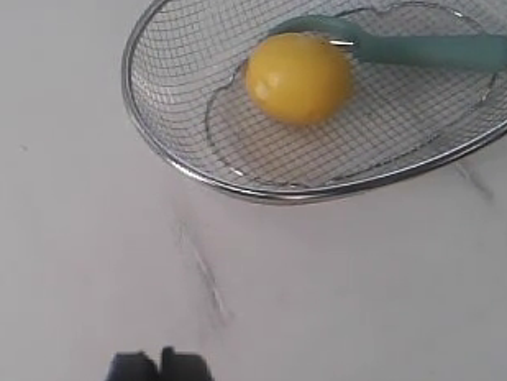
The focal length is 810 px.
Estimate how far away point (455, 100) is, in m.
0.53
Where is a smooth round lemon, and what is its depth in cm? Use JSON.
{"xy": [297, 76], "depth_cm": 47.9}
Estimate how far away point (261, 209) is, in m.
0.50
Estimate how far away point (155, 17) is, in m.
0.51
